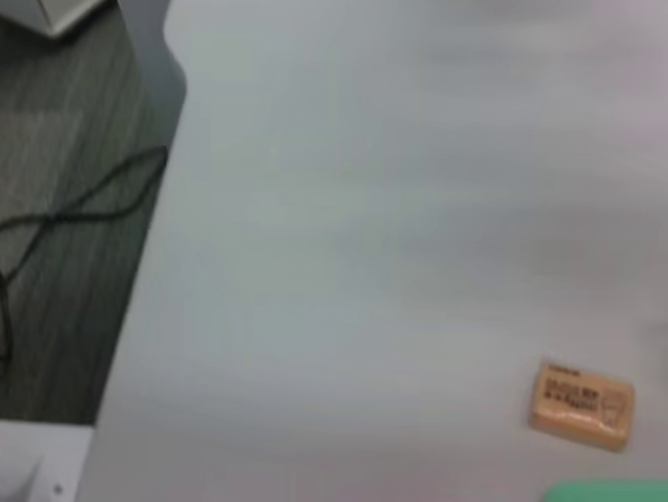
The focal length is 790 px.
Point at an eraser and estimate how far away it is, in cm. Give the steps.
Location: (586, 408)
Edge pixels: (574, 441), (592, 374)
Span in pixels = sqrt((592 - 574)^2 + (441 - 374)^2) = 69 px
Physical span: about 2.4 cm
Distance from the camera = focal length * physical span / span in pixels = 790 * 2.4 / 69 = 27.5 cm
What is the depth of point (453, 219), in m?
0.342
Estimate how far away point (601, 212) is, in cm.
33.6
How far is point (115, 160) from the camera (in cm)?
150.8
